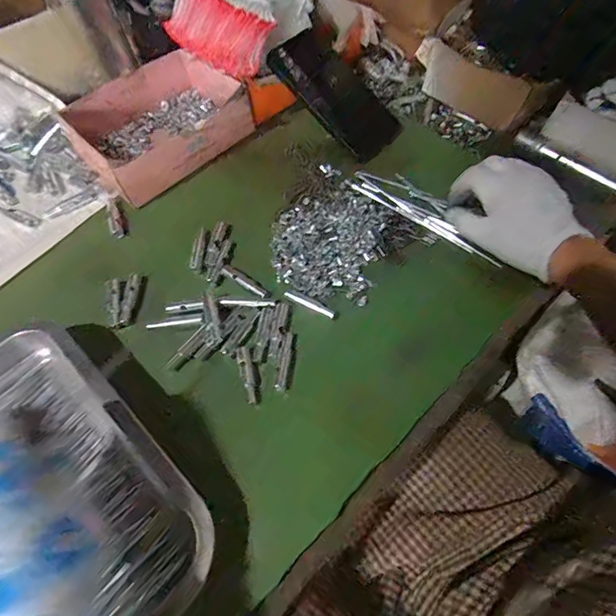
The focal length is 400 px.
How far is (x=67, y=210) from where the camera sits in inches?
17.32

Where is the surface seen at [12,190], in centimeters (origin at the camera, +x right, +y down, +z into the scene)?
(-33.1, -13.2, 44.8)

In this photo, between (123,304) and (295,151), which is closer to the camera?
(123,304)

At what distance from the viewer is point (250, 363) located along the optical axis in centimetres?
34.4

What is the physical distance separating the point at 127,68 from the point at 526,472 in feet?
2.15

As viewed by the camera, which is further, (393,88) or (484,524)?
(393,88)

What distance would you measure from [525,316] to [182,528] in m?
0.32

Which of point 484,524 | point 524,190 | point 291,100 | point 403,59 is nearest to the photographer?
point 524,190

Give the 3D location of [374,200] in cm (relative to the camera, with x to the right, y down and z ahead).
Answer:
(7.1, -11.5, 42.4)

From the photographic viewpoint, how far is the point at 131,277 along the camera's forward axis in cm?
38.5

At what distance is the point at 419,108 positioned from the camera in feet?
1.59

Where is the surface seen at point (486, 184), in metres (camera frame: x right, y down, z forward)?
(0.166, -0.115, 0.367)

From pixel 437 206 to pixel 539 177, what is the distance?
3.69 inches

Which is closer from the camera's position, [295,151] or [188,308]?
[188,308]

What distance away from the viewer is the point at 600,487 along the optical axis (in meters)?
0.42

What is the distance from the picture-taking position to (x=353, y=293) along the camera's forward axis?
38.1 cm

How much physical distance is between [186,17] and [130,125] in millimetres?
142

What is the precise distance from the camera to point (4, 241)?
42.3cm

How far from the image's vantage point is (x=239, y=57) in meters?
0.42

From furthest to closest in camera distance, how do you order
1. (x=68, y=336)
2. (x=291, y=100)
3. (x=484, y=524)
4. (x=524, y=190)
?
(x=291, y=100), (x=484, y=524), (x=524, y=190), (x=68, y=336)

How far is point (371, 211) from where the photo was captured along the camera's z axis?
1.359 ft

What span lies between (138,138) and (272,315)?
297mm

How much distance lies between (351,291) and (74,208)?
1.046ft
